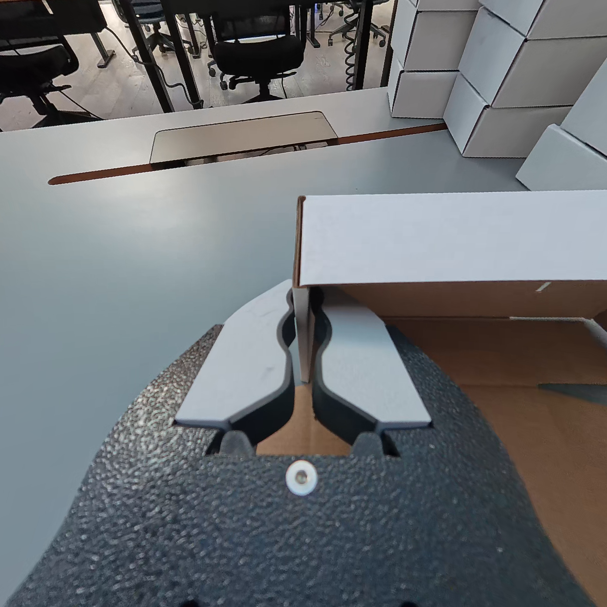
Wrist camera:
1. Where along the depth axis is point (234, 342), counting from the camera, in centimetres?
8.6 centimetres
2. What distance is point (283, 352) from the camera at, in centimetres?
8.2 centimetres
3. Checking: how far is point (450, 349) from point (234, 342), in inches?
6.3 inches
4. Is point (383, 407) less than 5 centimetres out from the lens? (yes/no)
no
